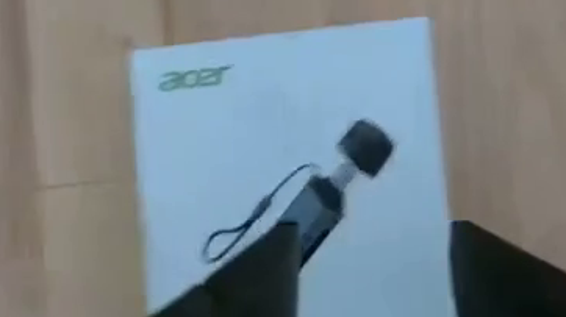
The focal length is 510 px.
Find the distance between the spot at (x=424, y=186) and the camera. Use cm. Approximately 13.4 cm.
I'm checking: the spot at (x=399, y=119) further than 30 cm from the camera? No.
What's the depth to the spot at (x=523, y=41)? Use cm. Approximately 14.2 cm.
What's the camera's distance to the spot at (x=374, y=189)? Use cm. Approximately 13.6 cm.
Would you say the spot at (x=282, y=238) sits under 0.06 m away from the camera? No.
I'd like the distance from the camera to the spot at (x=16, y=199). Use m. Approximately 0.164 m.
